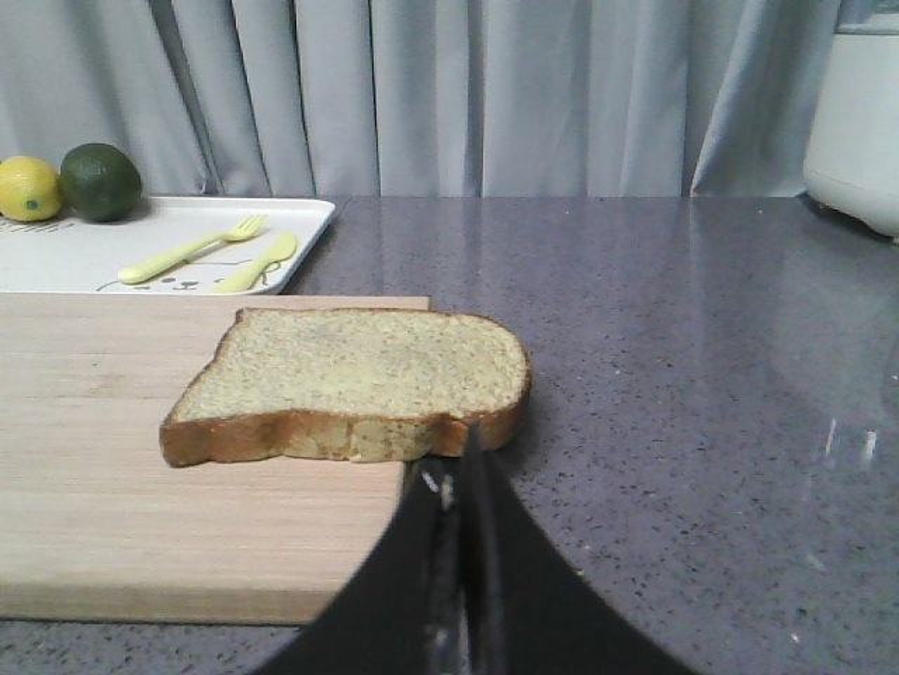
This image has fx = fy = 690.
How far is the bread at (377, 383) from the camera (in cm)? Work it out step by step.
Real span ≈ 14.3 cm
Opposite edges: (187, 388), (530, 380)
Apparent span = sqrt((530 - 187)^2 + (388 - 380)^2) = 343 px
Distance from the camera = focal length * real span / apparent span = 690 * 14.3 / 343 = 28.8 cm
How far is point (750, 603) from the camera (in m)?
0.221
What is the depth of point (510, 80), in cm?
70.0
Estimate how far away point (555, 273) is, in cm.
52.2
